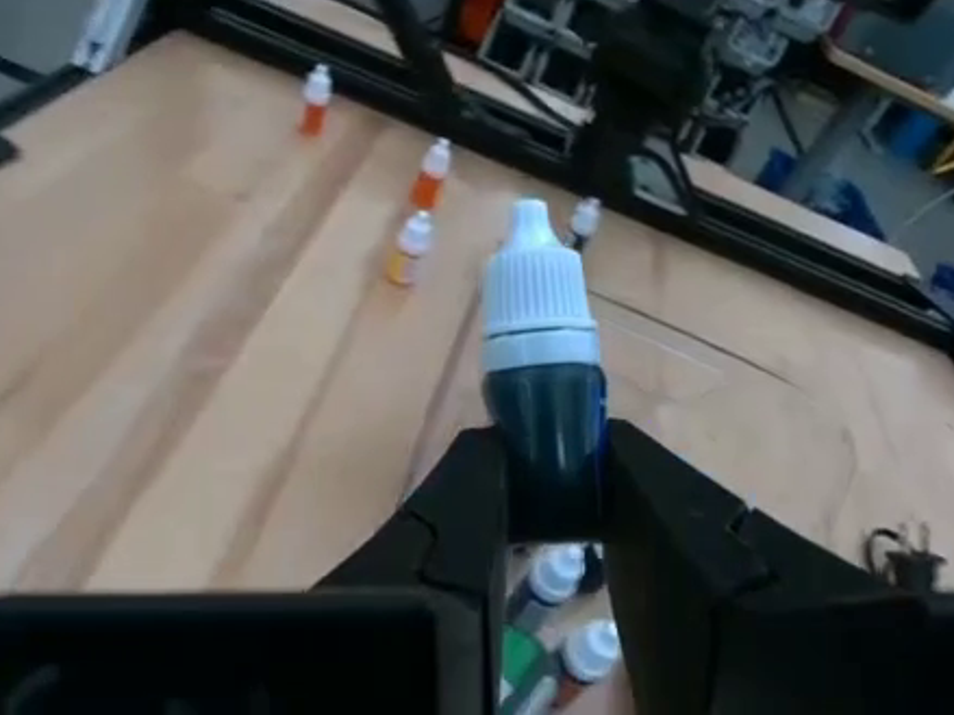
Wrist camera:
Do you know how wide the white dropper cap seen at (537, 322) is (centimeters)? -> About 1.5 centimeters
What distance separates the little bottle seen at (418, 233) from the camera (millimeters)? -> About 397 millimeters
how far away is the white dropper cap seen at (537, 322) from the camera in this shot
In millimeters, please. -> About 100 millimeters
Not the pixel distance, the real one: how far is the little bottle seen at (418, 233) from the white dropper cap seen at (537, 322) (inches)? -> About 12.0 inches
